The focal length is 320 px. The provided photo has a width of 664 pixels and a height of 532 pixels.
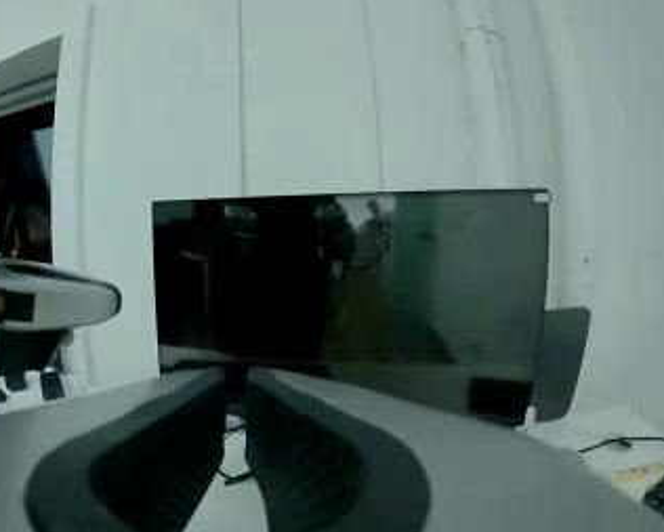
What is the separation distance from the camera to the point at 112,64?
61.3 cm

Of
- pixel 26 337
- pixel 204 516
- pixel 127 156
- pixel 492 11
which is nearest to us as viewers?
pixel 26 337

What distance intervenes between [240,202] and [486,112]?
498mm

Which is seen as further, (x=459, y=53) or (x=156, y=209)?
(x=459, y=53)

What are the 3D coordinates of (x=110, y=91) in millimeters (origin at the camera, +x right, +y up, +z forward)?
(-573, 465, 626)

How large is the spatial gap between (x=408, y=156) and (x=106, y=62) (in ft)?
2.75

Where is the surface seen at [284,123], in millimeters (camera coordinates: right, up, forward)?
(-95, 316, 655)

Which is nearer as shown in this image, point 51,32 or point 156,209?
point 156,209

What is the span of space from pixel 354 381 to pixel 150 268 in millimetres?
541

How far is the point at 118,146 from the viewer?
65.0 centimetres

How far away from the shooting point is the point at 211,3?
1.970 feet

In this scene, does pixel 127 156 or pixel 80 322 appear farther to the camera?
pixel 127 156

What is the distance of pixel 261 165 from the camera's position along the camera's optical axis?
0.67 metres

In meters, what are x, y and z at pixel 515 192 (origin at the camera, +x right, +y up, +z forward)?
(0.274, 0.099, 0.454)

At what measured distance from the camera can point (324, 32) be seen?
627mm

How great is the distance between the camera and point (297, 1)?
0.61 metres

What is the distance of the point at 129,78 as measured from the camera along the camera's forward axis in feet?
2.04

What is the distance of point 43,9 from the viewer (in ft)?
1.83

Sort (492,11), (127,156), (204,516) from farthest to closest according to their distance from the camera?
(127,156), (492,11), (204,516)

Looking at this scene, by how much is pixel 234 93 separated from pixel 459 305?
24.77 inches

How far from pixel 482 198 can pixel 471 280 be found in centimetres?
11.7

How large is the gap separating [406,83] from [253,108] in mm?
350

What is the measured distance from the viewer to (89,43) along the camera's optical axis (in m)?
0.59
